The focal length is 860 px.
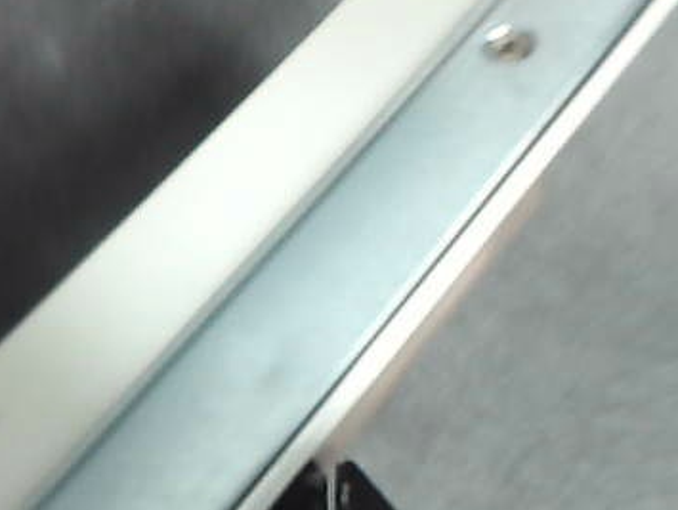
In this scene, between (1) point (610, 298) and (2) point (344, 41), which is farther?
(1) point (610, 298)

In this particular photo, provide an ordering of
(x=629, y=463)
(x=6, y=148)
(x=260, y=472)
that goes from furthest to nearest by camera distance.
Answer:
(x=629, y=463), (x=6, y=148), (x=260, y=472)

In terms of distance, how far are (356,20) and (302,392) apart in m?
0.057

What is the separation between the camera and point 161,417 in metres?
0.111

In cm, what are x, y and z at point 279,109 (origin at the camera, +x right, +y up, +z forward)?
(-0.9, 2.1, 12.6)

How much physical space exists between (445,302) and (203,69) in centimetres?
14.7

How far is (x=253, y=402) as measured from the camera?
11.1 cm

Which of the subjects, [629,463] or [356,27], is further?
[629,463]

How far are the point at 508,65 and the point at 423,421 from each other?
0.143m

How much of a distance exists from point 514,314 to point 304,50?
0.153 m

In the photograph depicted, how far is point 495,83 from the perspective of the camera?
12.5cm

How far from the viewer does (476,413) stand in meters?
0.251

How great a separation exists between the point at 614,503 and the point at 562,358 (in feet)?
0.145

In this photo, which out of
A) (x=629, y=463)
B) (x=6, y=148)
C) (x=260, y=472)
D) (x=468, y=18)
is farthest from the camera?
(x=629, y=463)

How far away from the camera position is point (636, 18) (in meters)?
0.127

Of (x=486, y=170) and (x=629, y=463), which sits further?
(x=629, y=463)

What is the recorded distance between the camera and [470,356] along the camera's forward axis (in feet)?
0.838

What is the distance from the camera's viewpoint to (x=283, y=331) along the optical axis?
0.375 feet

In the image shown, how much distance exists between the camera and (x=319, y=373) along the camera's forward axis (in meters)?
0.112

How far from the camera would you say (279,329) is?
11.5 cm

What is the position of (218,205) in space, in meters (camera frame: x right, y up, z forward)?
(-0.017, 0.007, 0.121)

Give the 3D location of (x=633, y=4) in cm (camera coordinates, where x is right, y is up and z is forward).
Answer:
(4.2, 3.6, 12.7)

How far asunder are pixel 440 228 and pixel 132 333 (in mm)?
44
